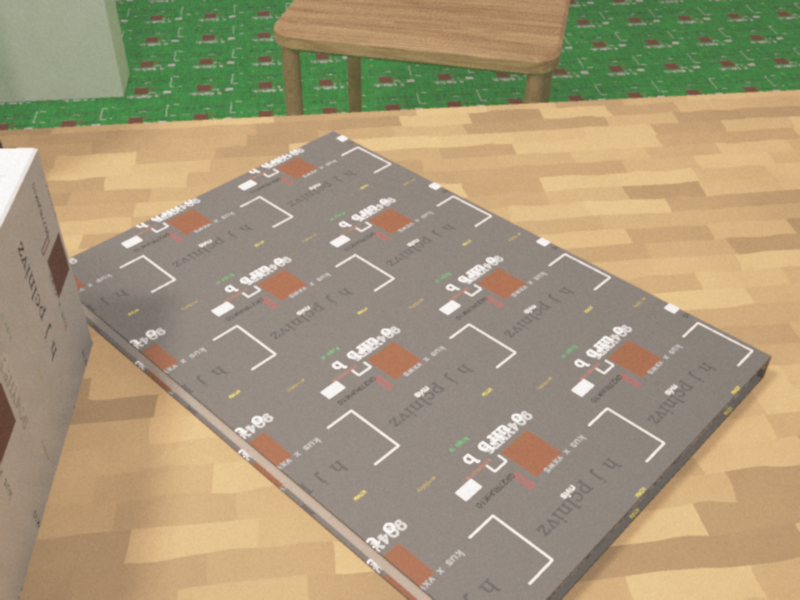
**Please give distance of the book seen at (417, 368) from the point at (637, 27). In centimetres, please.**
around 244.4 centimetres

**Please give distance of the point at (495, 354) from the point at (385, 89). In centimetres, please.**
around 197.9 centimetres

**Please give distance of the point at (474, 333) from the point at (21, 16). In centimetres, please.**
around 200.9 centimetres

